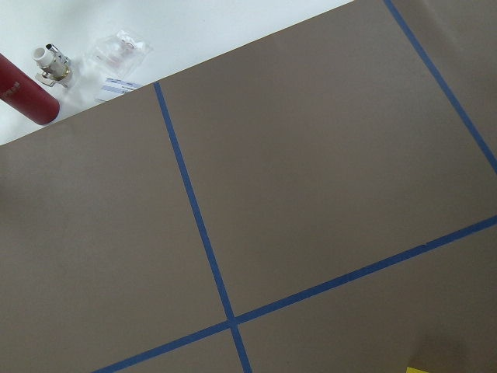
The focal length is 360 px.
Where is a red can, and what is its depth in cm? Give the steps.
Position in the image: (21, 92)
Edge pixels: (11, 105), (32, 80)
Size in the image = sqrt((32 - 11)^2 + (105 - 80)^2) = 33 px
Actual size: about 5.6 cm
Depth = focal length * actual size / size in the image = 360 * 5.6 / 33 = 61.1 cm
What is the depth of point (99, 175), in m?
0.570
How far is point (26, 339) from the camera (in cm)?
51.1
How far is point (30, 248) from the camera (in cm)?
55.2
